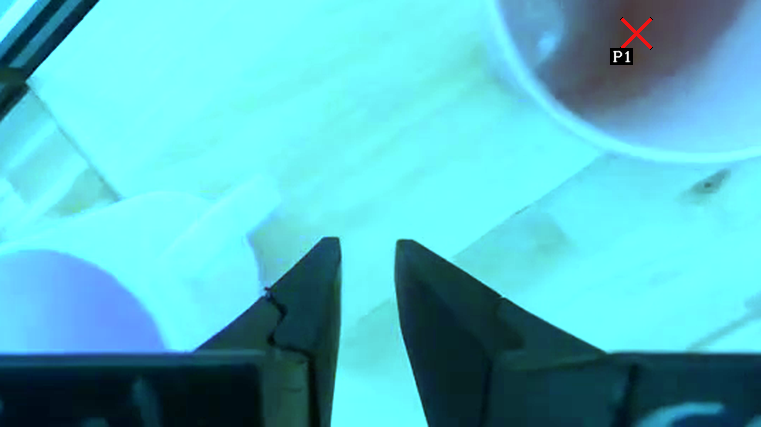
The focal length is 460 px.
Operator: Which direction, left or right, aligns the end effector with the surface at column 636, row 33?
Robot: right
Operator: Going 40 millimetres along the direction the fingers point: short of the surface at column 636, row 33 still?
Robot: yes
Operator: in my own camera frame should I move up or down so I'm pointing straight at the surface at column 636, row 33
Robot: up
